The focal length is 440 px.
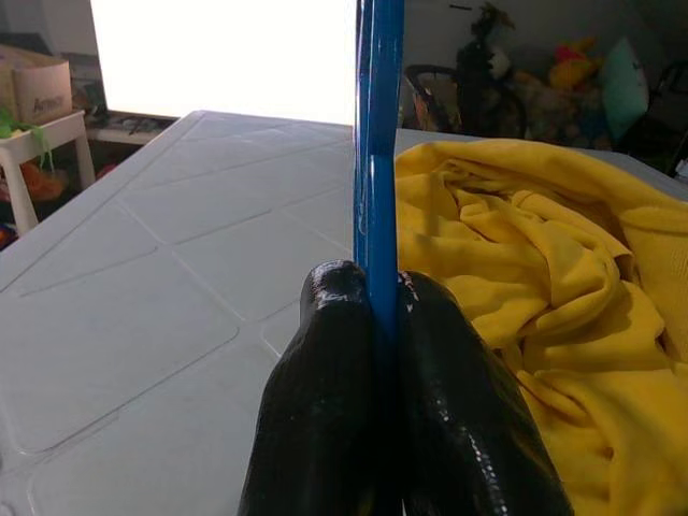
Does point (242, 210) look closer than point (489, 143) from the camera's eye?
No

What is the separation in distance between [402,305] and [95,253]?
0.933 ft

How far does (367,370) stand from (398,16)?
68 mm

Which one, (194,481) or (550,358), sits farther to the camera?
(550,358)

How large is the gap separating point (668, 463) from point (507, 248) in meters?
0.11

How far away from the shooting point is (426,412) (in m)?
0.06

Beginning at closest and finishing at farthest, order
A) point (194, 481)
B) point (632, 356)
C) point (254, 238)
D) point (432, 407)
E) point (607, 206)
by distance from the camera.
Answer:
point (432, 407), point (194, 481), point (632, 356), point (607, 206), point (254, 238)

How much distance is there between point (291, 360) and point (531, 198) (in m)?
0.24

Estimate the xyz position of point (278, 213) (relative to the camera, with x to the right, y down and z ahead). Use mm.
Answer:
(-61, -38, 389)

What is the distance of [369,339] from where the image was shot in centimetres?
6.9

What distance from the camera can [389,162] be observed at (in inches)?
3.62

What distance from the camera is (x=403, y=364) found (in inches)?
2.71

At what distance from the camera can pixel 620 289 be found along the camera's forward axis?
0.733 feet

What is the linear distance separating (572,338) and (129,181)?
390 mm

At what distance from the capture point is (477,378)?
2.41 inches

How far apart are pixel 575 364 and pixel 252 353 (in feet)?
0.52

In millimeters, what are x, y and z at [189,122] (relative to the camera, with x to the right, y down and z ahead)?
(-234, -199, 650)

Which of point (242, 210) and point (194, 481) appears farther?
point (242, 210)

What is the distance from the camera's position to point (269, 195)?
16.61 inches

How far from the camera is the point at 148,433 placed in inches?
7.19

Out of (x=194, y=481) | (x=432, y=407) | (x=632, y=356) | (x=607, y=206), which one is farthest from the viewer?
(x=607, y=206)

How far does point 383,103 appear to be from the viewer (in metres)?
0.09

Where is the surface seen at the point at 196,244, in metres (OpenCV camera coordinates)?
(-0.112, -0.008, 0.323)
